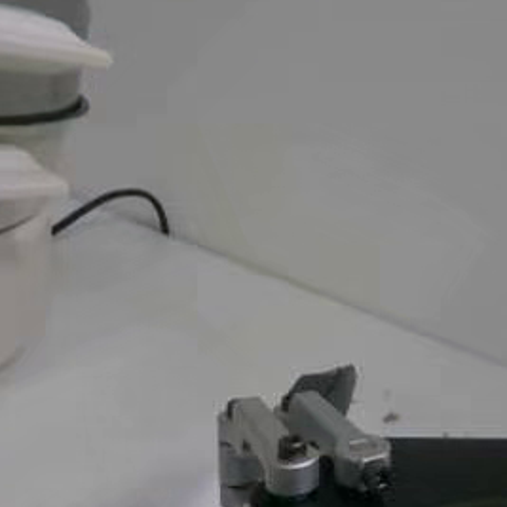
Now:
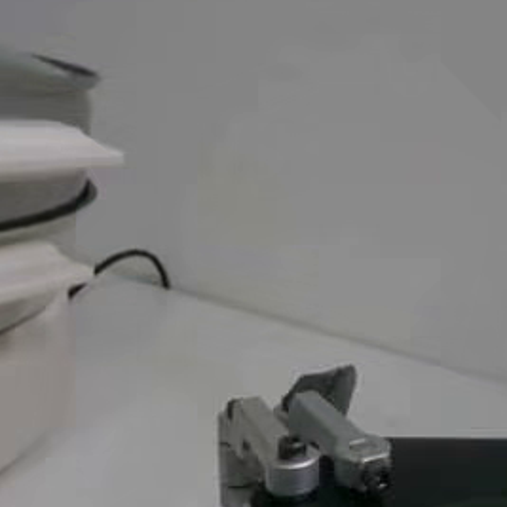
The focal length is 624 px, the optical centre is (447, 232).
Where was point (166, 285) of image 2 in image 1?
[165, 231]
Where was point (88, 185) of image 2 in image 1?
[80, 100]
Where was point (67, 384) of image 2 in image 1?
[41, 313]
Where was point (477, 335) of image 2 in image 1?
[484, 313]
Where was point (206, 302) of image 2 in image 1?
[204, 253]
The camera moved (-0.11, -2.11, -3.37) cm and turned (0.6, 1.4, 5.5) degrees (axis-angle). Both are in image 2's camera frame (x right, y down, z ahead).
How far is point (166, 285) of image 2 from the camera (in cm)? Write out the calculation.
Match in image 1: (165, 231)
Lens distortion: small
Corrected for the turn = (165, 231) rotated by (-0.6, -1.4, -5.5) degrees = (148, 266)
Shift in y = 266 - 285 = -19 px
Pixels from centre = 266 - 232 = 34 px
Depth = (focal length * move down - pixels from centre * move ahead) / shift = (624 * (-2.11) - 34 * (-3.37)) / (-19) = (-1316.64 - (-114.58)) / (-19) = -1202.06 / (-19) = 63.3 cm
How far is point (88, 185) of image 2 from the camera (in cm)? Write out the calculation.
Match in image 1: (80, 100)
Lens distortion: small
Corrected for the turn = (80, 100) rotated by (-0.6, -1.4, -5.5) degrees = (49, 142)
Shift in y = 142 - 185 = -43 px
Pixels from centre = 142 - 232 = -90 px
Depth = (focal length * move down - pixels from centre * move ahead) / shift = (624 * (-2.11) - (-90) * (-3.37)) / (-43) = (-1316.64 - 303.3) / (-43) = -1619.94 / (-43) = 37.7 cm
